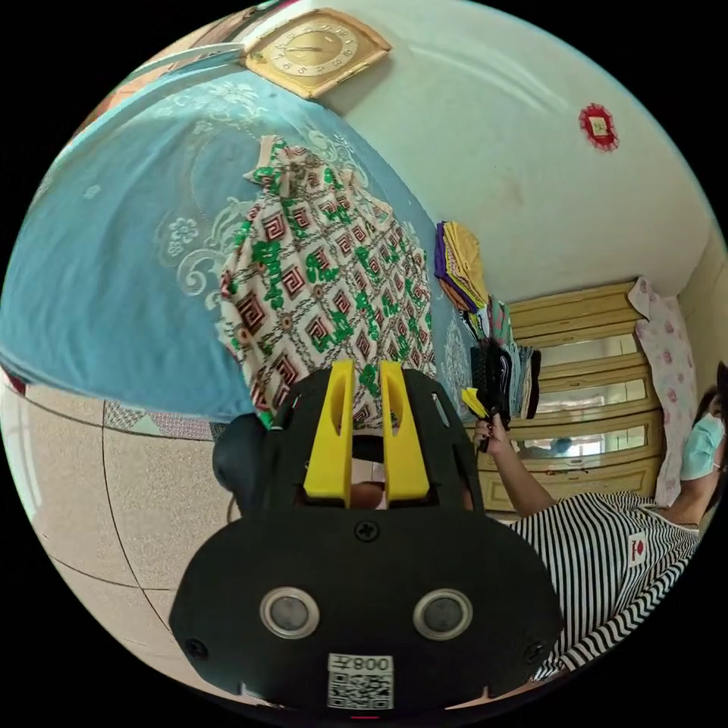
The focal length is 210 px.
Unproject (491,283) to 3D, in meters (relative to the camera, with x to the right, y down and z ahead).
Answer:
(1.017, -0.697, 1.469)

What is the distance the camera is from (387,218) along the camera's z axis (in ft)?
1.842

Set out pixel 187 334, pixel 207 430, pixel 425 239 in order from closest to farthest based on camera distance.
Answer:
pixel 187 334 < pixel 207 430 < pixel 425 239

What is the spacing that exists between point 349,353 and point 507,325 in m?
1.464

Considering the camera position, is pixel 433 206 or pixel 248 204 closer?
pixel 248 204

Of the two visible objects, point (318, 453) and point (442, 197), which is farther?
point (442, 197)

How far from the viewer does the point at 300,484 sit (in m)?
0.063

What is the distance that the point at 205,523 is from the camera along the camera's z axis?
51.5 centimetres

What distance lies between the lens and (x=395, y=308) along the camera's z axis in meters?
0.533

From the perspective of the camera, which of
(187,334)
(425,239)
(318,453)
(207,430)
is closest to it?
(318,453)

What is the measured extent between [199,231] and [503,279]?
1842mm

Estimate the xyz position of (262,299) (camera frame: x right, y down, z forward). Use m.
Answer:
(-0.138, -0.095, 0.258)

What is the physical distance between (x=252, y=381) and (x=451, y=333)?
833 mm

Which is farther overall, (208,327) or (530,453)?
(530,453)

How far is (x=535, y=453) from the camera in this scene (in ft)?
4.526

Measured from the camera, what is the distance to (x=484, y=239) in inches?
40.99

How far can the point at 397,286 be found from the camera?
55.7cm

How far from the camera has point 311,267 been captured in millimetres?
330

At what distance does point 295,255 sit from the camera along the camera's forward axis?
299 mm

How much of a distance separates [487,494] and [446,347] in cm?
158.9

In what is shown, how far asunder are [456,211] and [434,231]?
0.179 metres

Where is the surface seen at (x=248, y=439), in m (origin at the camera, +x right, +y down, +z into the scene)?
(-0.153, 0.090, 0.244)

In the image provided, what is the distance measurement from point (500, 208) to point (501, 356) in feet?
2.696
